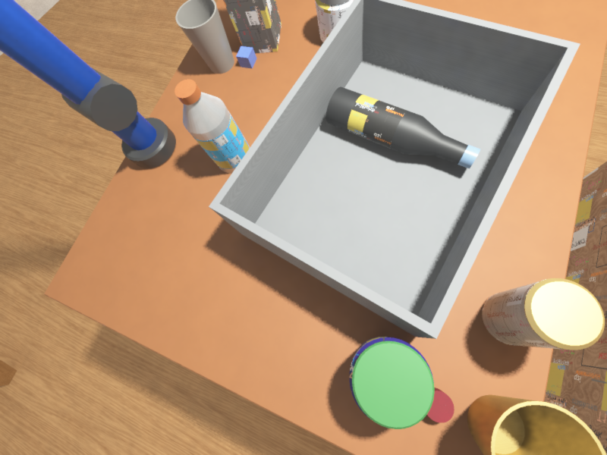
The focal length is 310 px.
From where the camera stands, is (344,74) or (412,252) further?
(344,74)

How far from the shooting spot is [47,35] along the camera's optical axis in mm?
370

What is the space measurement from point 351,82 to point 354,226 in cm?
27.6

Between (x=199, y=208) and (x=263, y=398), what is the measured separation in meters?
0.315

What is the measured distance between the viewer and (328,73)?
485 millimetres

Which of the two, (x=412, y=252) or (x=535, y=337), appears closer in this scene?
(x=535, y=337)

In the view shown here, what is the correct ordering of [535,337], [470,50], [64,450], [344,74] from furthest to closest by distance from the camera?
[64,450] > [344,74] > [470,50] > [535,337]

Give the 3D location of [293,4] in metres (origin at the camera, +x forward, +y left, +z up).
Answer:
(0.656, 0.022, 0.471)

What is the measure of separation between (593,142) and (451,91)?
45.46 inches

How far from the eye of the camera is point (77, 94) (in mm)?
424

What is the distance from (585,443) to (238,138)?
53.4 cm

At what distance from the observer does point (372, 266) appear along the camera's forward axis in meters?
0.453

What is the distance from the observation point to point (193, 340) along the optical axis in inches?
18.36

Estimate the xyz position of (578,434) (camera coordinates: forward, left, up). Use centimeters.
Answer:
(28.3, -25.0, -18.8)

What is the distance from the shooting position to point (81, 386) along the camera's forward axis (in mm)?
1274

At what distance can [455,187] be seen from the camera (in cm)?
46.9

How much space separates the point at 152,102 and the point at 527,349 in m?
1.921

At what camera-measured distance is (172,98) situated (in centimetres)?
63.0

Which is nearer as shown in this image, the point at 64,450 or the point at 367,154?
the point at 367,154

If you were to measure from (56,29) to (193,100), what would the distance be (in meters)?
2.534

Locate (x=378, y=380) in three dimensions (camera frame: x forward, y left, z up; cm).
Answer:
(31.9, -7.7, -15.7)

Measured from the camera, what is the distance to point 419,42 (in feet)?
1.580

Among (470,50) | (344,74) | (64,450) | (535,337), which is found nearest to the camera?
(535,337)
